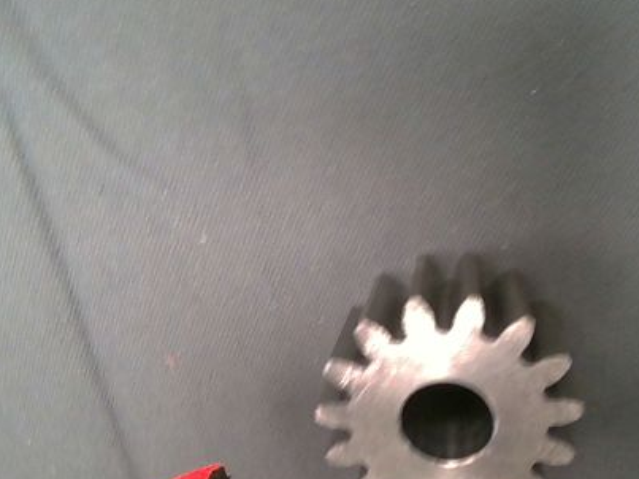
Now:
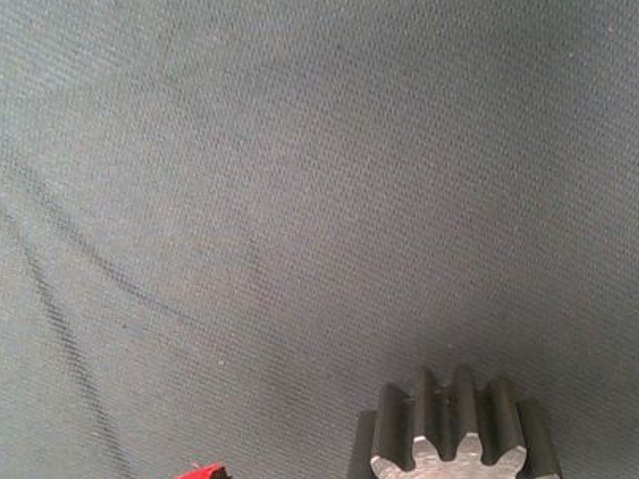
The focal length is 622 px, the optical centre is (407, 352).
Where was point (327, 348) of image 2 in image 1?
[320, 226]
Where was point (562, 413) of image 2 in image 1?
[575, 320]
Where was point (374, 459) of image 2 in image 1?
[360, 327]
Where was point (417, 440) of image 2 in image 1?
[411, 302]
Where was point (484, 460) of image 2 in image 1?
[485, 333]
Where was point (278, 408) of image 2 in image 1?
[263, 297]
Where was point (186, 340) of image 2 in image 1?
[167, 210]
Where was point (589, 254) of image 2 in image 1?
[614, 127]
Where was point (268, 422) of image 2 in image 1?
[251, 314]
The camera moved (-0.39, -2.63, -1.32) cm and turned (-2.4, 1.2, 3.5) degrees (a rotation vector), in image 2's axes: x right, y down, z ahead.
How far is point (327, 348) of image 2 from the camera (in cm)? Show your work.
Same point in image 1: (320, 226)
Lens distortion: small
Corrected for the turn = (320, 226) rotated by (2.4, -1.2, -3.5) degrees = (297, 204)
Parallax in y = 204 - 348 = -144 px
Pixels from centre = 204 - 352 = -148 px
Depth = (focal length × move down - pixels from centre × move ahead) / parallax = (622 × (-2.63) - (-148) × (-1.32)) / (-144) = (-1635.86 - 195.36) / (-144) = -1831.22 / (-144) = 12.7 cm
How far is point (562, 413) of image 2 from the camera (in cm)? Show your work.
Same point in image 1: (575, 320)
Lens distortion: small
Corrected for the turn = (575, 320) rotated by (2.4, -1.2, -3.5) degrees = (559, 284)
Parallax in y = 284 - 413 = -129 px
Pixels from centre = 284 - 352 = -68 px
Depth = (focal length × move down - pixels from centre × move ahead) / parallax = (622 × (-2.63) - (-68) × (-1.32)) / (-129) = (-1635.86 - 89.76) / (-129) = -1725.62 / (-129) = 13.4 cm
